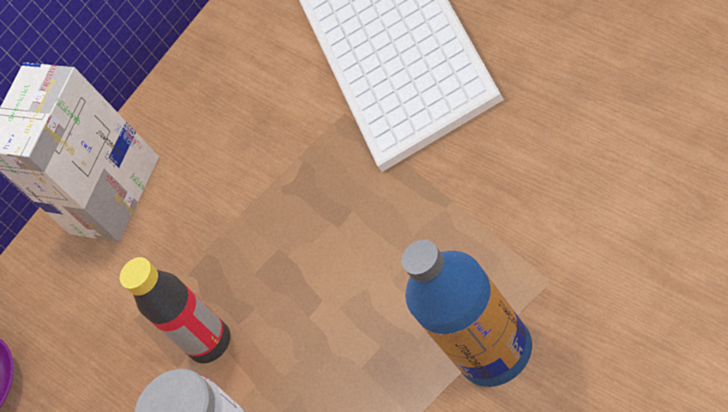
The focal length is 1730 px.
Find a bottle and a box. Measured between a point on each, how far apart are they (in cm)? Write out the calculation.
Bottle: at (465, 314), depth ≈ 133.6 cm
Box: at (72, 152), depth ≈ 161.8 cm
Difference in the image plane ≈ 37.7 cm
Depth difference = 161.8 − 133.6 = 28.2 cm
Total distance = √(difference in the image plane² + depth difference²) = √(37.7² + 28.2²) = 47.1 cm
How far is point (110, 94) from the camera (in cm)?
204.0
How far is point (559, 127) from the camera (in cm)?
153.6
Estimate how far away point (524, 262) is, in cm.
147.7
